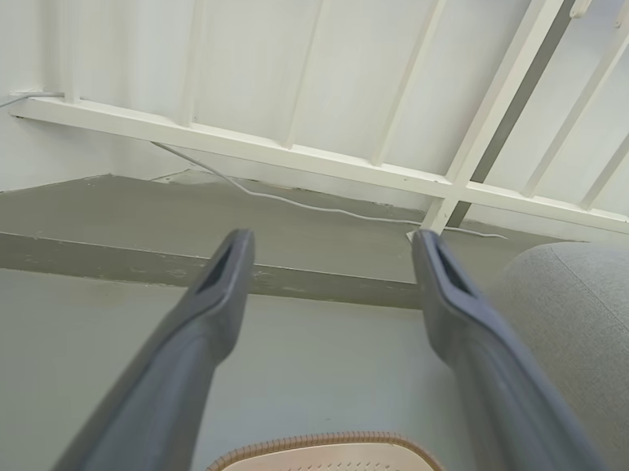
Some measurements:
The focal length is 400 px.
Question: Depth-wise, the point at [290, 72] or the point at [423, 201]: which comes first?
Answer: The point at [290, 72]

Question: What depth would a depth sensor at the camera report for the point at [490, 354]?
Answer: 2.8 inches

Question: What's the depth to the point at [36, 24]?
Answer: 23.4 inches

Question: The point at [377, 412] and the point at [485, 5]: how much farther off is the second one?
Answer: 8.3 inches

